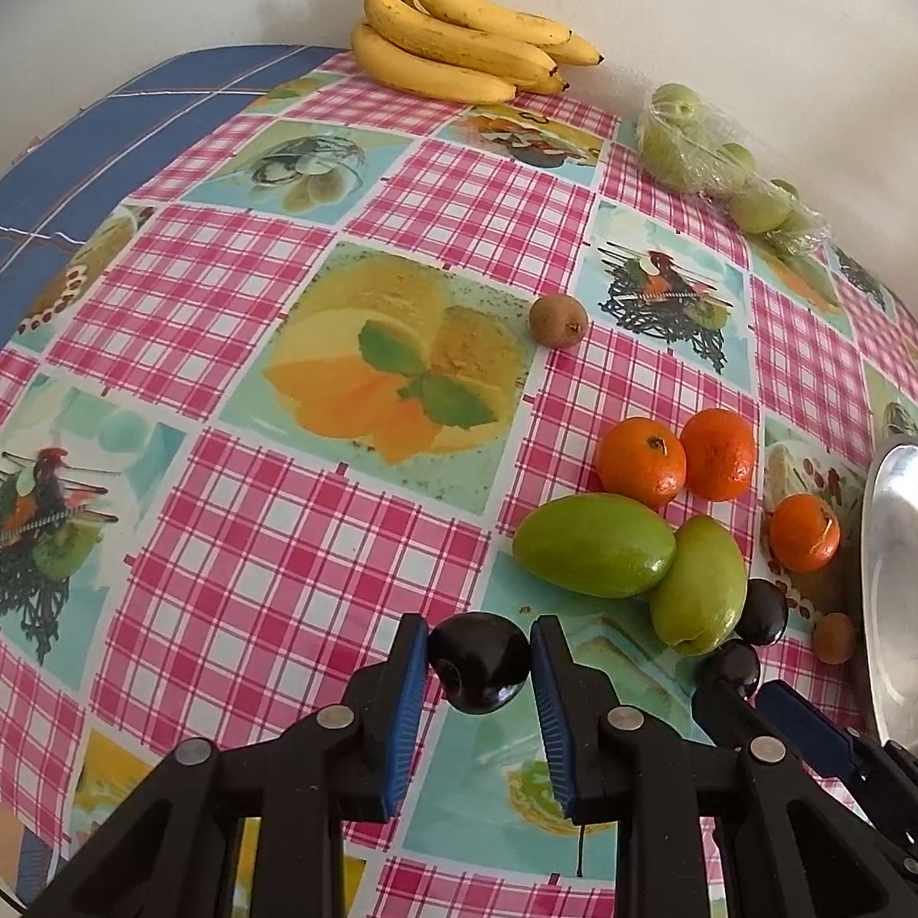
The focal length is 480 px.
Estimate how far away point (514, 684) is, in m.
0.112
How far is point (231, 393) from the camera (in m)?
0.173
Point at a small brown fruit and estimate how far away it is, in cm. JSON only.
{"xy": [558, 318], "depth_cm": 19.1}
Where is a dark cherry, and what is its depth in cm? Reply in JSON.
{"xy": [476, 654], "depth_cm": 10.9}
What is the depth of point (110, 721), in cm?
12.1
